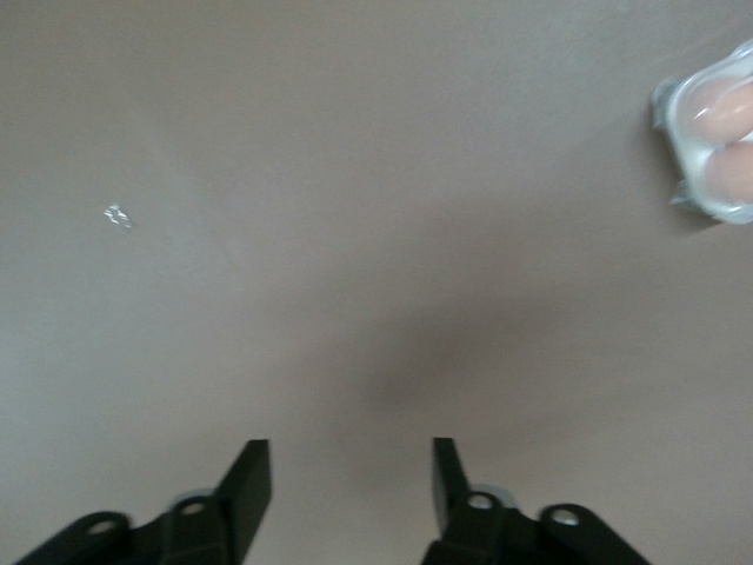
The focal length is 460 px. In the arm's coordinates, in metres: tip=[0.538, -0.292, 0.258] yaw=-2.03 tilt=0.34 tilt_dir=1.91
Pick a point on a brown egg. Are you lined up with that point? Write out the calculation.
Brown egg: at (720, 108)
Where the gripper would land: (438, 263)
Gap right in the picture ≈ 0.174 m
Gap up in the picture ≈ 0.123 m
Picture right, in the arm's axes = (cos(yaw), sin(yaw)) = (cos(-2.03), sin(-2.03)) = (-0.443, -0.896)
Picture up, in the arm's axes = (-sin(yaw), cos(yaw)) = (0.896, -0.443)
Move = gap right · picture right + gap up · picture up = 0.174 · (-0.443, -0.896) + 0.123 · (0.896, -0.443) = (0.033, -0.210) m
New position = tip + move = (0.538, -0.292) + (0.033, -0.210) = (0.571, -0.502) m
Length of the move = √(0.033² + (-0.210)²) = 0.213 m
Lined up (within 0.02 m)? 0.213 ≥ 0.02, so no
